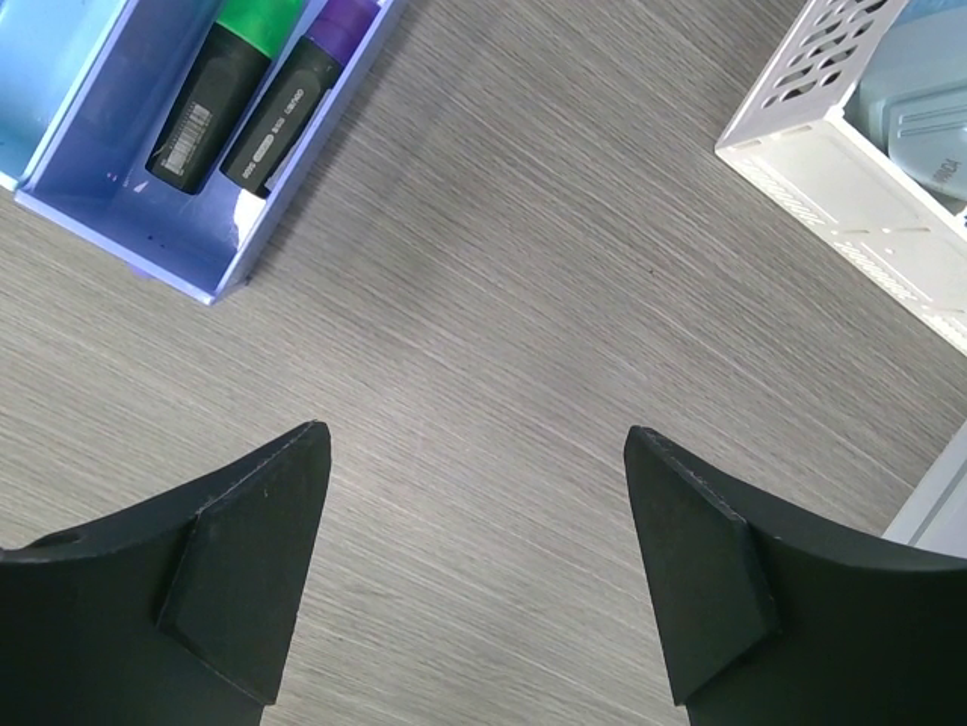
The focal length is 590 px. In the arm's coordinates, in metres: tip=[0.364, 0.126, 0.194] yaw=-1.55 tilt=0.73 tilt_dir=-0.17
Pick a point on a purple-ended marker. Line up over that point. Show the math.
Purple-ended marker: pixel (318, 61)
Where the gripper would land: (425, 345)
Offset right in the picture ≈ -0.049 m
Offset up in the picture ≈ 0.135 m
Picture right, in the arm's axes = (cos(yaw), sin(yaw)) = (cos(-1.55), sin(-1.55)) = (0.021, -1.000)
Picture up, in the arm's axes = (-sin(yaw), cos(yaw)) = (1.000, 0.021)
Move = offset right · picture right + offset up · picture up = -0.049 · (0.021, -1.000) + 0.135 · (1.000, 0.021) = (0.134, 0.052) m
Goal = tip + move = (0.364, 0.126) + (0.134, 0.052) = (0.498, 0.178) m
Distance to move = √(0.134² + 0.052²) = 0.144 m
Lined up before moving (within 0.02 m)? 0.144 ≥ 0.02, so no
